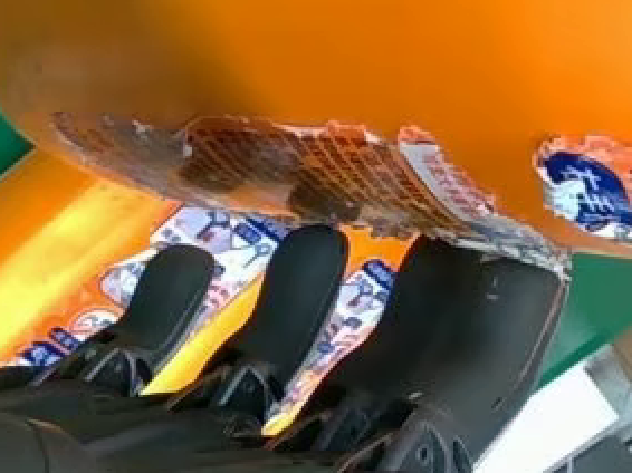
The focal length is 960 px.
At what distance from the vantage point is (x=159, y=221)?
0.887 ft

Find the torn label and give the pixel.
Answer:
(338, 179)

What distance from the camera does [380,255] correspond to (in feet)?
1.11

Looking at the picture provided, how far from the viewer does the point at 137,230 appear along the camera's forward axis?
0.883 ft

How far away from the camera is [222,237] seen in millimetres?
280

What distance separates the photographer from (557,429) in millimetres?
783

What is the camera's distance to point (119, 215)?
10.53 inches

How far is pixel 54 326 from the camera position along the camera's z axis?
274mm
